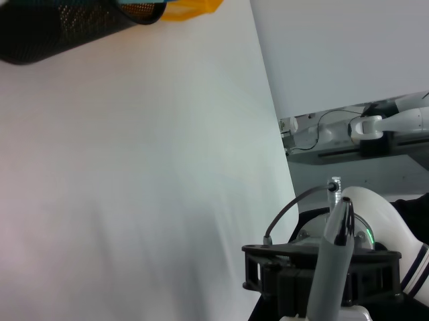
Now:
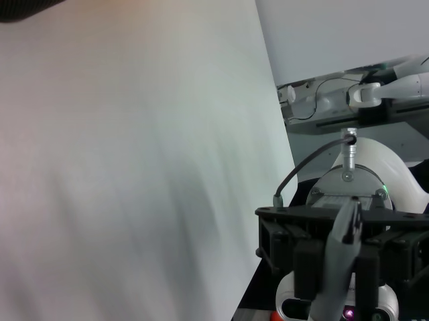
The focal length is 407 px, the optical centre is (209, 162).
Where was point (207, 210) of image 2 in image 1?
[208, 243]
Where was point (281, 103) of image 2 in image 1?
[284, 133]
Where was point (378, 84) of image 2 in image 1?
[379, 117]
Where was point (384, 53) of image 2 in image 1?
[383, 91]
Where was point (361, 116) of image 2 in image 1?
[363, 148]
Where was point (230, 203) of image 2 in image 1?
[231, 236]
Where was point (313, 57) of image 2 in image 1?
[314, 93]
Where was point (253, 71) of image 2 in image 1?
[256, 105]
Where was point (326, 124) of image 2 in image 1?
[328, 155]
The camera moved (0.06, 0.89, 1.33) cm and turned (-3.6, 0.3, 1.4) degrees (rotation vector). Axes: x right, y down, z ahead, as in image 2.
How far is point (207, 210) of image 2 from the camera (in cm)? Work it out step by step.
Match in image 1: (208, 243)
Lens distortion: small
With the camera's turn undone = (208, 243) rotated by (3.6, -0.3, -1.4) degrees = (208, 217)
Parallax in y = 217 - 210 = 7 px, too small to triangulate
Depth by eye ≈ 47.0 cm
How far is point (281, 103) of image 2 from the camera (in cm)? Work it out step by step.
Match in image 1: (284, 133)
Lens distortion: small
With the camera's turn undone = (284, 133) rotated by (3.6, -0.3, -1.4) degrees = (281, 105)
Parallax in y = 105 - 103 = 2 px, too small to triangulate
Depth by eye ≈ 187.8 cm
